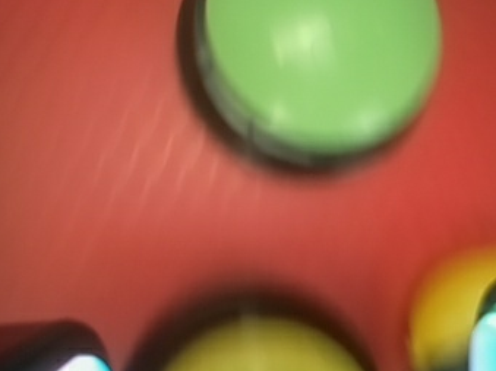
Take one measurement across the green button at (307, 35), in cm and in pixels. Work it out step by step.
Physical span: about 7.4 cm
Endpoints: (198, 35), (441, 35)
Span in pixels = 441 - 198 = 243 px
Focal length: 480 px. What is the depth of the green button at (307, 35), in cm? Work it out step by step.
Depth = focal length * physical span / span in pixels = 480 * 7.4 / 243 = 14.6 cm
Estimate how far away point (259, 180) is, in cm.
16.4
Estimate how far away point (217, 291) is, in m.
0.159
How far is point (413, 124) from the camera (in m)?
0.178
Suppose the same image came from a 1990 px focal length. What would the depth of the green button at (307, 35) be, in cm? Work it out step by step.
Depth = focal length * physical span / span in pixels = 1990 * 7.4 / 243 = 60.6 cm
